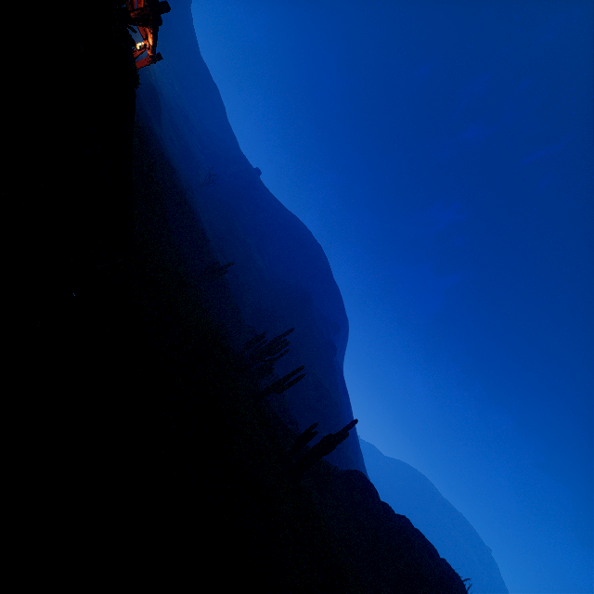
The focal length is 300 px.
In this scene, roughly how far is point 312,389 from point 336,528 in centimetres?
3935

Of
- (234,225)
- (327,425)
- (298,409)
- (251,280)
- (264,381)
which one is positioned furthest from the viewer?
(234,225)

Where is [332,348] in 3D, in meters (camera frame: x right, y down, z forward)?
(9.14, 13.17, 75.94)

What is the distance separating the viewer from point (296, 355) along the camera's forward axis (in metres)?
60.3

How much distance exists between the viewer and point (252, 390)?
62.8 ft

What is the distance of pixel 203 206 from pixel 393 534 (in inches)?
2548

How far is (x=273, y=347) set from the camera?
26.5 metres

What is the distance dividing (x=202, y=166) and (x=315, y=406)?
65.6 meters

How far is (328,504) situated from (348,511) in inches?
109

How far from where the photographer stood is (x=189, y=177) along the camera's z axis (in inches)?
2618

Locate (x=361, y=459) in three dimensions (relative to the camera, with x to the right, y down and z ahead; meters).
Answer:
(17.08, 43.12, 78.62)

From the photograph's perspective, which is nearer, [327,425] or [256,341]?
[256,341]

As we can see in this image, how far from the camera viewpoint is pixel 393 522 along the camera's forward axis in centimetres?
2150

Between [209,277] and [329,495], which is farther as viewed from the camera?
[209,277]

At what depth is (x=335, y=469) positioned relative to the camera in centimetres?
2909

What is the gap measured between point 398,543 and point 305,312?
54927mm

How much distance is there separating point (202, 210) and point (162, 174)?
35.4 m

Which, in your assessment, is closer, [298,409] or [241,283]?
[298,409]

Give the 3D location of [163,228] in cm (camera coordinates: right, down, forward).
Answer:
(-918, -470, 2047)

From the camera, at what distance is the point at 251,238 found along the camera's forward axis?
254ft

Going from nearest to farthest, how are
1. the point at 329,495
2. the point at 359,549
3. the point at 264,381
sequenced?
the point at 359,549 → the point at 329,495 → the point at 264,381

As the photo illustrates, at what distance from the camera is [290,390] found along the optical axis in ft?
172

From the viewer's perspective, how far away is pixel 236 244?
6581 cm
